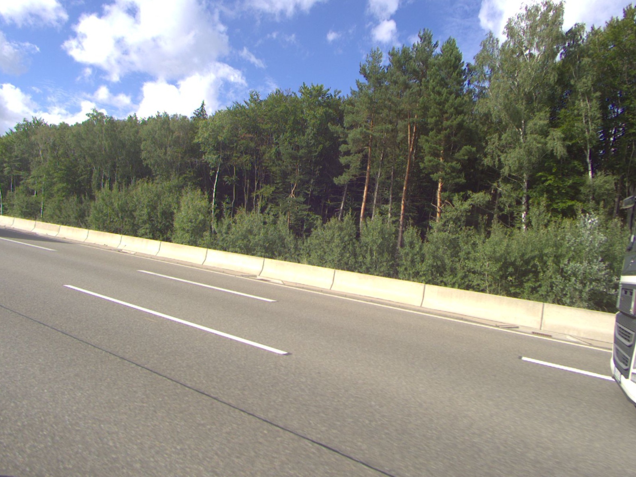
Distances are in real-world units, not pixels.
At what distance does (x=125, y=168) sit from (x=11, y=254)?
1970 inches

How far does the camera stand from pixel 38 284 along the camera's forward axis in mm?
8230

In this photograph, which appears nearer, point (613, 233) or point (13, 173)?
point (613, 233)

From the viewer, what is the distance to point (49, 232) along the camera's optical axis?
26654 mm

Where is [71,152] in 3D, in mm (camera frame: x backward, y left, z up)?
(-66335, 41667, 13973)

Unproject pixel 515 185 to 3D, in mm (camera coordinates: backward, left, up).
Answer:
(-33382, -16642, 4250)

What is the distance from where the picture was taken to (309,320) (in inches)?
333

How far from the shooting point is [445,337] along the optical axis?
8.41m

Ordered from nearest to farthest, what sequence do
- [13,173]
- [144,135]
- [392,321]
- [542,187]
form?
[392,321], [542,187], [144,135], [13,173]

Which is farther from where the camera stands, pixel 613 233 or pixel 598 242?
pixel 613 233

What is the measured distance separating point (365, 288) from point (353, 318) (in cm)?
495

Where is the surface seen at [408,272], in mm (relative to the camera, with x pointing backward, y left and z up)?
(-30024, -6962, -2517)

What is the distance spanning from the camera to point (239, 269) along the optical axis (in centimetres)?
1747

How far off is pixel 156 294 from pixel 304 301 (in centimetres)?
405

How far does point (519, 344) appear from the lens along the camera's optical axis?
9006 mm

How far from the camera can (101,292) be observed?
830cm

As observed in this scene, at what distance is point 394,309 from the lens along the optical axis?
480 inches

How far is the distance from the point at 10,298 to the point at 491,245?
25.5 m

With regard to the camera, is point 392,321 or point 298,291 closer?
point 392,321

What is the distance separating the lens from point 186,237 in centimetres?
4145

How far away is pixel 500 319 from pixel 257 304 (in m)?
7.53

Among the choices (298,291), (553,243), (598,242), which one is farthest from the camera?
(553,243)

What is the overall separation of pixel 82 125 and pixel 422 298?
220 ft
